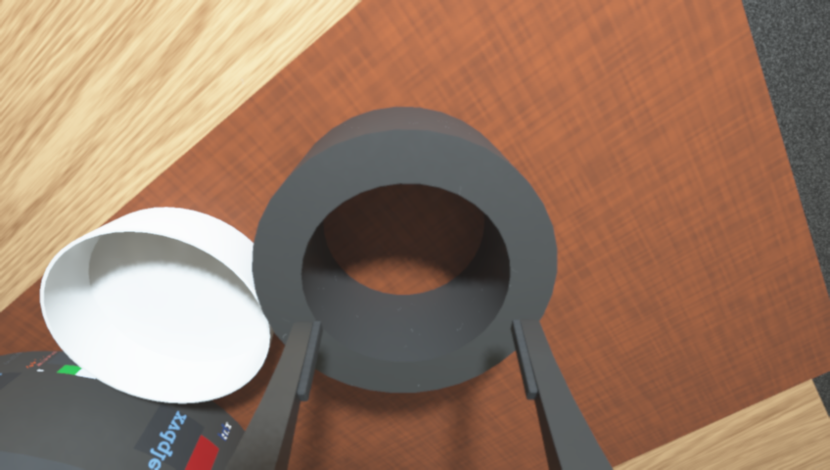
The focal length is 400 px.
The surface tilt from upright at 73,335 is 3 deg.
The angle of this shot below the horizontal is 64 deg.
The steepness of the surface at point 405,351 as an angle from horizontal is 90 deg.
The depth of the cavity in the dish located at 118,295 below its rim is 24 mm.
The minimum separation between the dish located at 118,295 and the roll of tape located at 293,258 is 11 mm.
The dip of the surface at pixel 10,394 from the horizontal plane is 87 deg.
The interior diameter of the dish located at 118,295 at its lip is 92 mm.
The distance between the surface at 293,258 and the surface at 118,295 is 119 mm.
